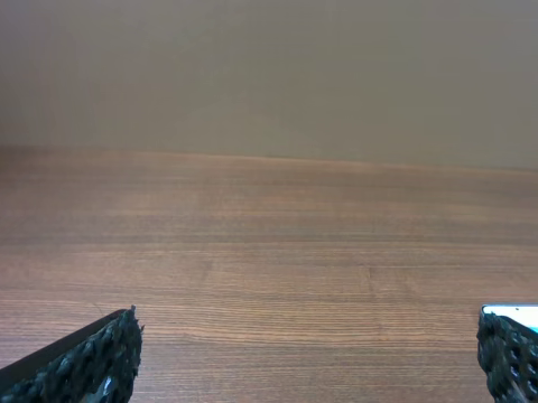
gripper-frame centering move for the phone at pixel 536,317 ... 20.0 cm right; 16.6 cm down.
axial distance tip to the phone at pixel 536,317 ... 17.8 cm.
